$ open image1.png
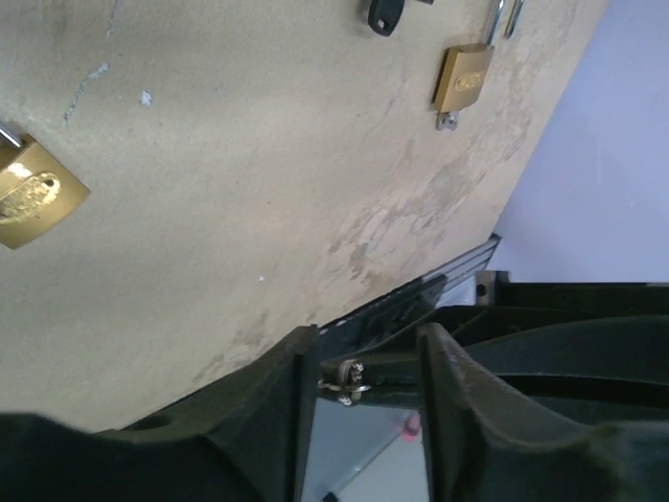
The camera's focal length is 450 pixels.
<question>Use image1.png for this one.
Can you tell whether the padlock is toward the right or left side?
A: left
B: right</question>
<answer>A</answer>
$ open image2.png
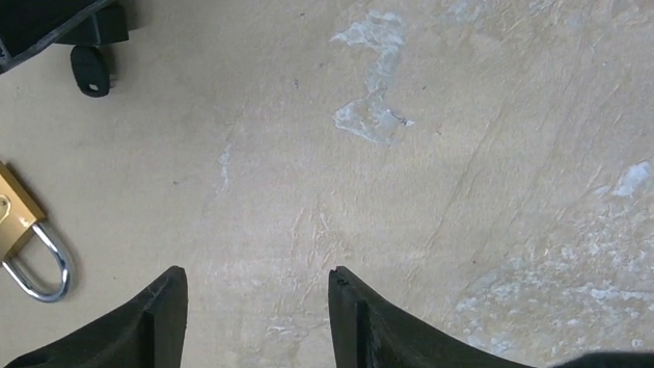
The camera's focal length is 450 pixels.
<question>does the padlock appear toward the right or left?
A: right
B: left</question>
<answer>B</answer>
